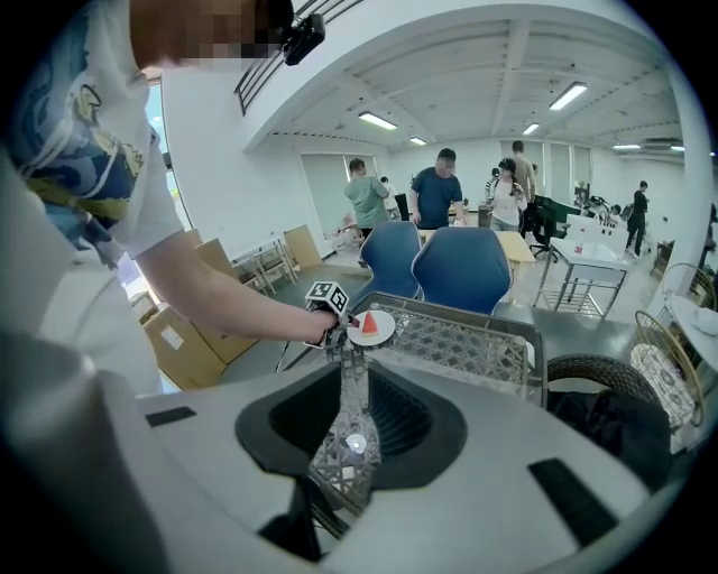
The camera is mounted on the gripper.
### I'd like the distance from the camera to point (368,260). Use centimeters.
~117.2 cm

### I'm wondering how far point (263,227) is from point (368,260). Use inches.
~99.2 in

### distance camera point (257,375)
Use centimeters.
~117.7 cm

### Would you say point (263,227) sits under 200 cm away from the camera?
no

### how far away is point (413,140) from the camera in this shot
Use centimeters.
~364.6 cm

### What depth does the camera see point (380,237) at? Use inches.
~42.4 in

